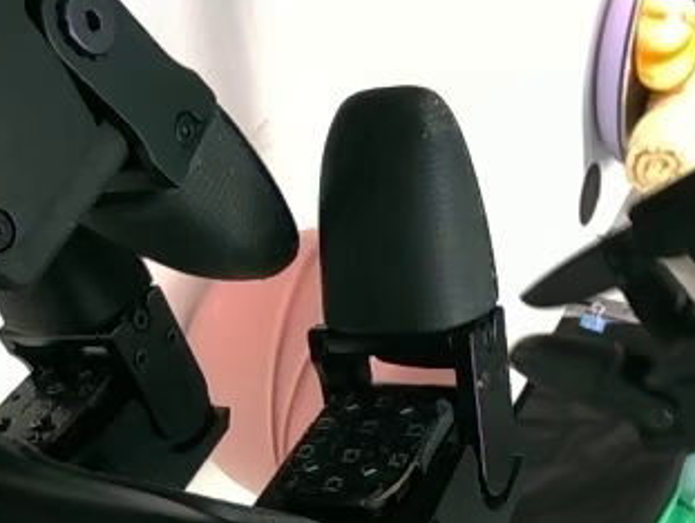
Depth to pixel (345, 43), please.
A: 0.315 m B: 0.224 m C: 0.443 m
C

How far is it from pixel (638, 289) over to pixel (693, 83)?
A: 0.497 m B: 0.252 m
A

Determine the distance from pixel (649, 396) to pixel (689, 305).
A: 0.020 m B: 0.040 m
B

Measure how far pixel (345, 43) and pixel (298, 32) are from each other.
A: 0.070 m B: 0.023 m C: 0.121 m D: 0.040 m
D

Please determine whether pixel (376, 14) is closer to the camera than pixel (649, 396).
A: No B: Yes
A

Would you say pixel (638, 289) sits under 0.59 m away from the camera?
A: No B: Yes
B

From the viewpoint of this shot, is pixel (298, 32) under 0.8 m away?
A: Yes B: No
A

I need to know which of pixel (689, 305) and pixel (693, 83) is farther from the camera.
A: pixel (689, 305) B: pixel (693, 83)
B

